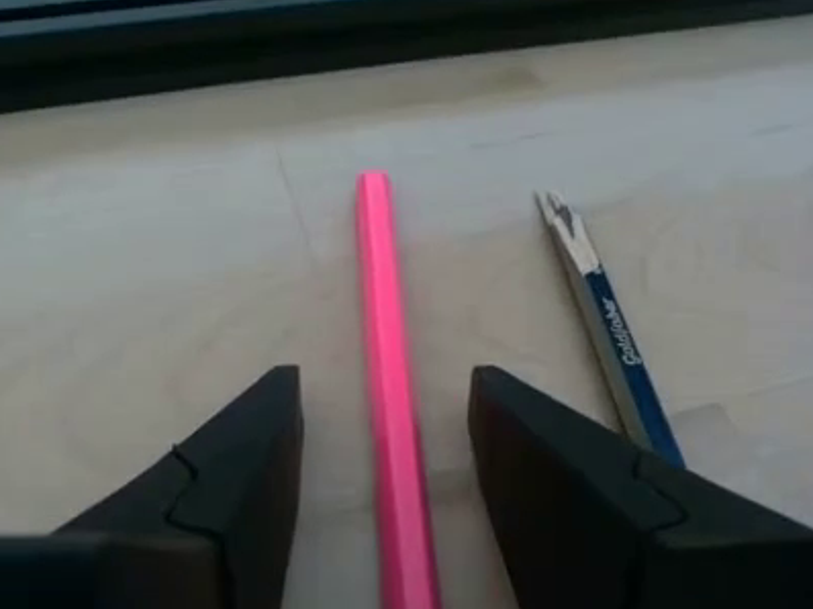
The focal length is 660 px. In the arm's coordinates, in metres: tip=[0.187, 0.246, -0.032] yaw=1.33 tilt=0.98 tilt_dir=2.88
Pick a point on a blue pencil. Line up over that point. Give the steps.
Blue pencil: at (607, 330)
Going straight down, the gripper lands at: (388, 405)
Error right in the picture ≈ 0.042 m
Error up in the picture ≈ 0.015 m
Picture right, in the arm's axes = (cos(yaw), sin(yaw)) = (cos(1.33), sin(1.33)) = (0.238, 0.971)
Picture up, in the arm's axes = (-sin(yaw), cos(yaw)) = (-0.971, 0.238)
Move = error right * picture right + error up * picture up = 0.042 * (0.238, 0.971) + 0.015 * (-0.971, 0.238) = (-0.005, 0.044) m
Target = tip + move = (0.187, 0.246) + (-0.005, 0.044) = (0.182, 0.290) m
Length of the move = sqrt((-0.005)^2 + 0.044^2) = 0.044 m
Lined up to begin with (within 0.02 m)? 0.044 >= 0.02, so no
